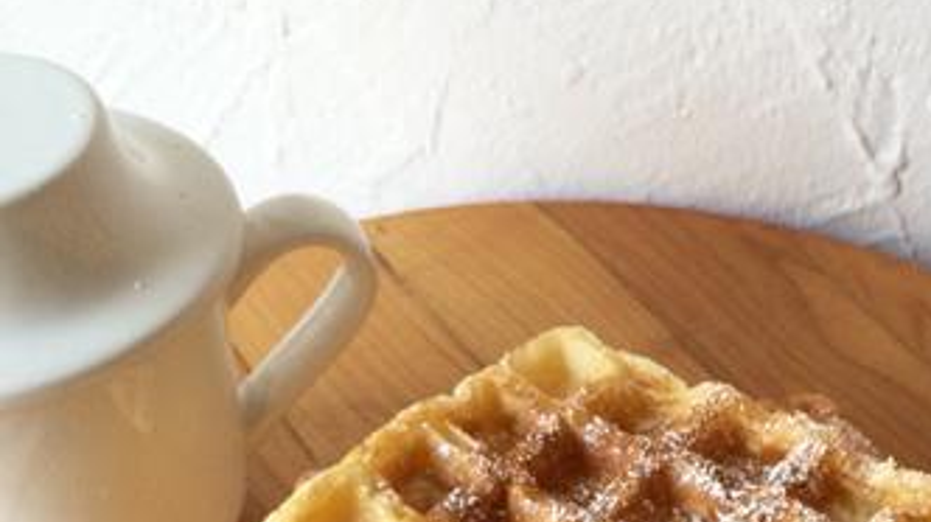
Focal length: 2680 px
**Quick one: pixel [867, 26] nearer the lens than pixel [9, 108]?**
Nope

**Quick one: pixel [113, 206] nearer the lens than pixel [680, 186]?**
Yep

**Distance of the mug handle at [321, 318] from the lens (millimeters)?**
516 millimeters

